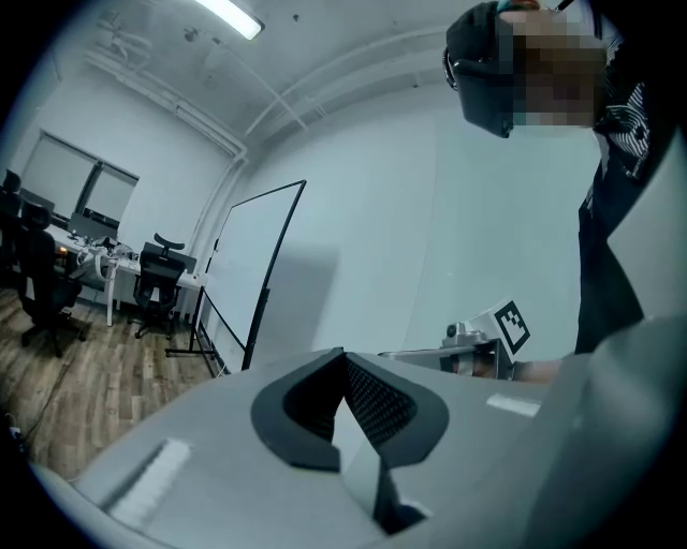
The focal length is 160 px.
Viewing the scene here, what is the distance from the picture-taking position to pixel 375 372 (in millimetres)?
78

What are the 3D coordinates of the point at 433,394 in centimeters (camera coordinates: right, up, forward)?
(4.0, -5.6, 5.7)

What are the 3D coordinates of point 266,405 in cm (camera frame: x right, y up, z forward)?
(-3.1, -5.4, 5.0)

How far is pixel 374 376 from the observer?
76 mm

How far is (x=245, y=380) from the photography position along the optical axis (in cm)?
6.4

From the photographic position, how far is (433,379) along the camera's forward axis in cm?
7.0

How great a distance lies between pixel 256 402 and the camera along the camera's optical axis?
50mm

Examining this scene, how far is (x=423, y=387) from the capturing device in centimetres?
6.3

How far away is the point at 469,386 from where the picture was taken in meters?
0.06

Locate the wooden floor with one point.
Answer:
(98, 386)

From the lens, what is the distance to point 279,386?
6.3 cm

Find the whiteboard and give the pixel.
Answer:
[250,268]
